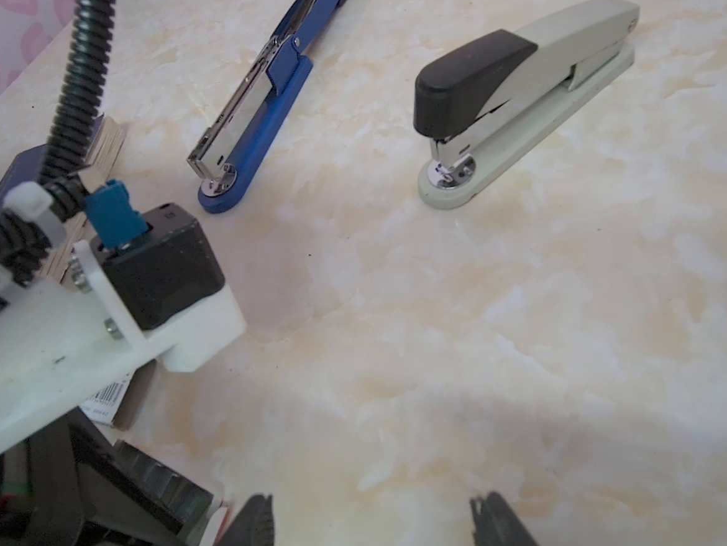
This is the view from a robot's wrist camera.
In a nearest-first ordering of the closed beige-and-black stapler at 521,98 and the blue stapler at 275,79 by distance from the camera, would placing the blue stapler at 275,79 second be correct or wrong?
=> correct
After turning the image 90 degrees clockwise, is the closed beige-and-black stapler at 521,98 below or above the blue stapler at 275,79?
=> below
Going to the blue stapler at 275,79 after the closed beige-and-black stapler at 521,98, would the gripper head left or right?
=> left
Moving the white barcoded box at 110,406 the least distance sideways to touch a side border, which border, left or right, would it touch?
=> left
